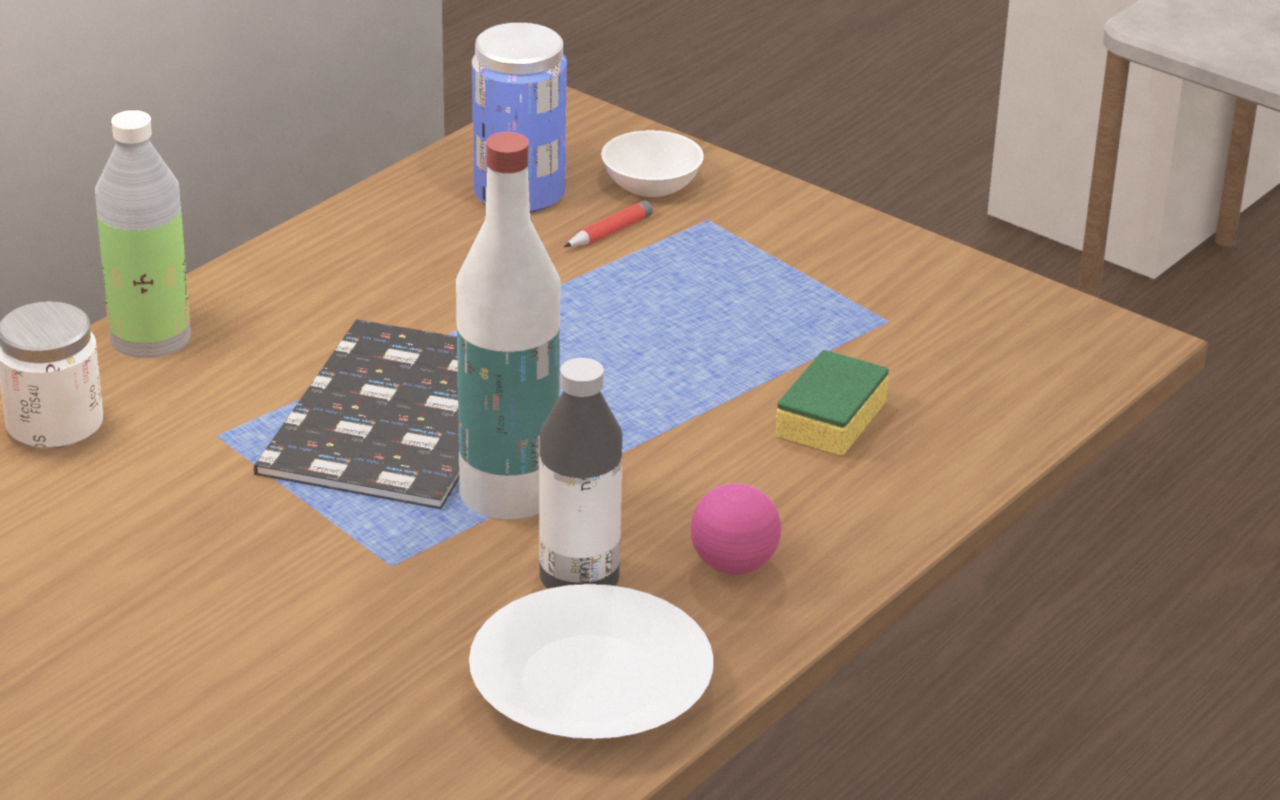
the plate at <591, 661> depth estimate (metres): 1.98
viewer distance to the jar at <522, 104> (metres): 2.44
the bottle at <142, 245> camera range (metres): 2.24
camera distance difference the spot at <1086, 533> vs the spot at <1128, 343> (metres): 0.91
the spot at <393, 449> depth (metres): 2.18
camera range to the spot at <549, 510> (metres): 2.01
